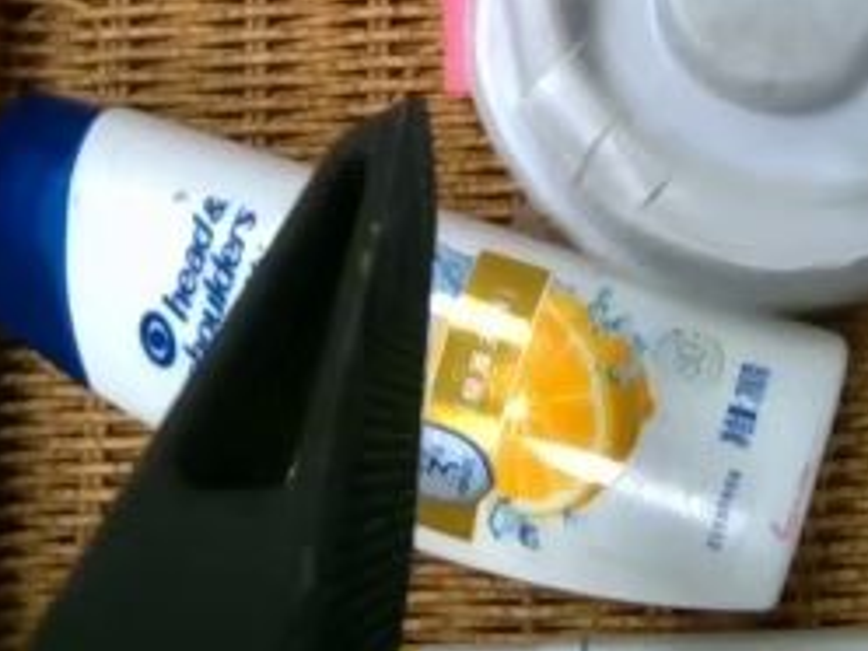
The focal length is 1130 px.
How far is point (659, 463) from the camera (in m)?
0.189
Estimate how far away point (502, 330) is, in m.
0.195
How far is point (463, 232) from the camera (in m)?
0.203
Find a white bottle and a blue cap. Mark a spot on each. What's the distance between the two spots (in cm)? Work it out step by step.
White bottle: pixel (631, 407), depth ~ 19.0 cm
Blue cap: pixel (8, 239), depth ~ 21.3 cm
Gap in the image plane ~ 11.9 cm
Depth gap = 21.3 - 19.0 = 2.3 cm
Straight-line distance = sqrt(gap in the image plane**2 + depth gap**2) = sqrt(11.9**2 + 2.3**2) = 12.1 cm
